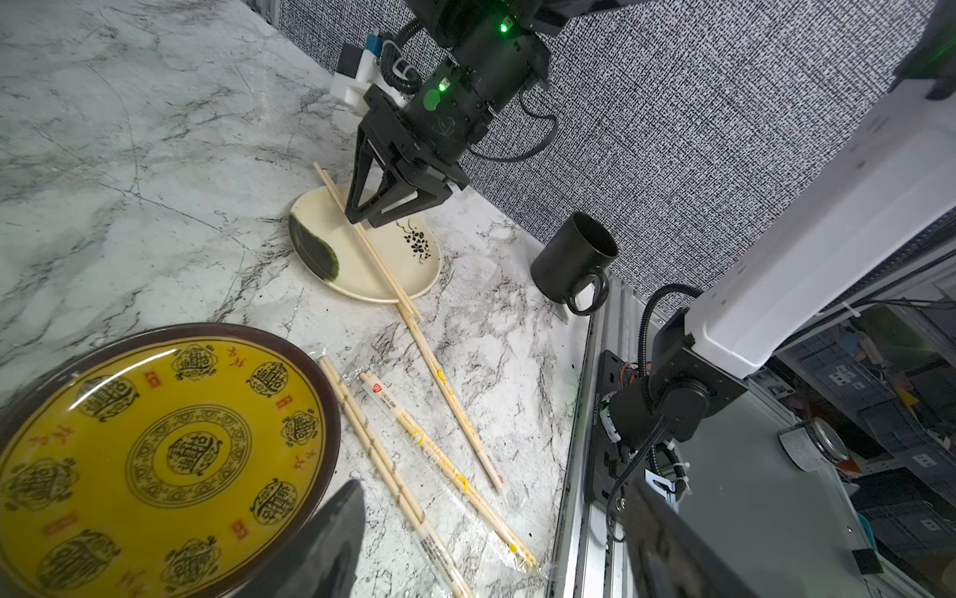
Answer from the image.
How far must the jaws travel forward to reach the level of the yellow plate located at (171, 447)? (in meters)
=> Close to 0.071 meters.
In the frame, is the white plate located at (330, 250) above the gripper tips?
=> Yes.
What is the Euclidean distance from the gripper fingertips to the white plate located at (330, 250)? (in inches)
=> My estimate: 11.2 inches.
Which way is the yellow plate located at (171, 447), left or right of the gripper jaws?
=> Left, as far as I can tell.
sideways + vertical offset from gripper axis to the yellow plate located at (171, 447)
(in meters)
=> It's 0.179 meters to the left and 0.063 meters down.
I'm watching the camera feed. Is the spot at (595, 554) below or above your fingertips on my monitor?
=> In the photo, the spot at (595, 554) is below the fingertips.
